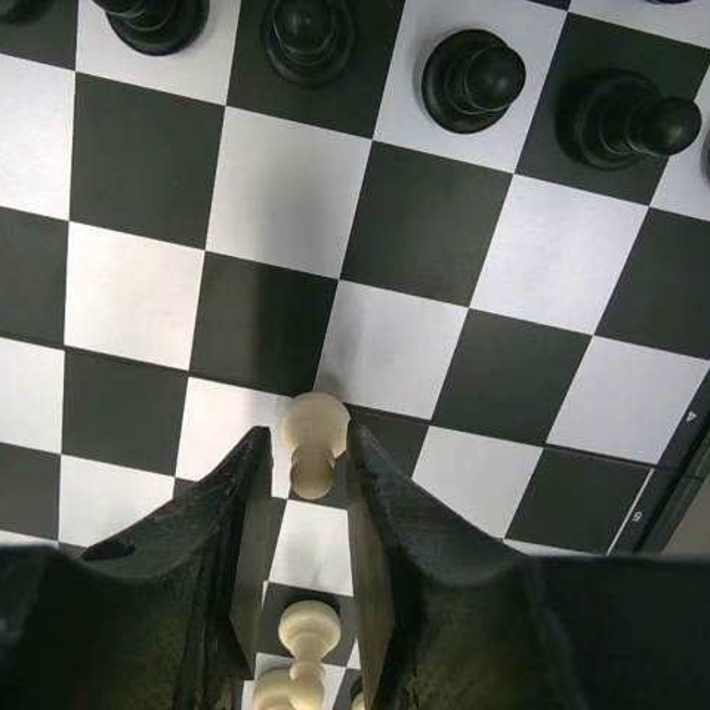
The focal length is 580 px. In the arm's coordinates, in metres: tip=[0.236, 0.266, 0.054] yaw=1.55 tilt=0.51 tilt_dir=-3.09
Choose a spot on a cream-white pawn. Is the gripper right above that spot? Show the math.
Cream-white pawn: pixel (312, 428)
Where the gripper would land: (310, 429)
Offset right in the picture ~ 0.000 m
Offset up in the picture ~ -0.001 m
Picture right, in the arm's axes = (cos(yaw), sin(yaw)) = (cos(1.55), sin(1.55)) = (0.021, 1.000)
Picture up, in the arm's axes = (-sin(yaw), cos(yaw)) = (-1.000, 0.021)
Move = offset right * picture right + offset up * picture up = 0.000 * (0.021, 1.000) + (-0.001) * (-1.000, 0.021) = (0.001, 0.000) m
Goal = tip + move = (0.236, 0.266) + (0.001, 0.000) = (0.237, 0.266) m
Distance to move = sqrt(0.001**2 + 0.000**2) = 0.001 m
Lined up (within 0.02 m)? 0.001 < 0.02, so yes
